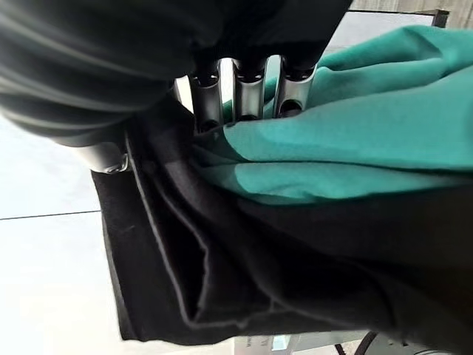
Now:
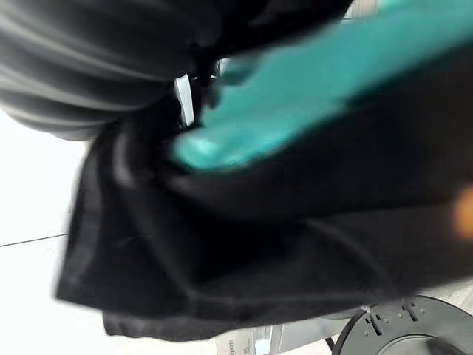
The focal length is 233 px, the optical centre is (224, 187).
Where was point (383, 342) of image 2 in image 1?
[407, 354]
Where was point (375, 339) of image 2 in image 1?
[399, 350]
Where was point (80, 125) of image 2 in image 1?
on the gripper
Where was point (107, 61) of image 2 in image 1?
on the gripper
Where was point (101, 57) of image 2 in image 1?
on the gripper
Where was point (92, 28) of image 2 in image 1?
on the gripper
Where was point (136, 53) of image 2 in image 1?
on the gripper
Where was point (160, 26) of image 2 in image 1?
on the gripper
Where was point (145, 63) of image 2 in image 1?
on the gripper
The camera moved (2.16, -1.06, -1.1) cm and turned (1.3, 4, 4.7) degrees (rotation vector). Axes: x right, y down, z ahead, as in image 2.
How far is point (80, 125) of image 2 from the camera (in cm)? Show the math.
In image 1: it moves with the camera, so can't triangulate
Estimated depth ≈ 9.5 cm
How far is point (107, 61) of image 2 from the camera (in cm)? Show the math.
In image 1: it moves with the camera, so can't triangulate
Estimated depth ≈ 7.3 cm
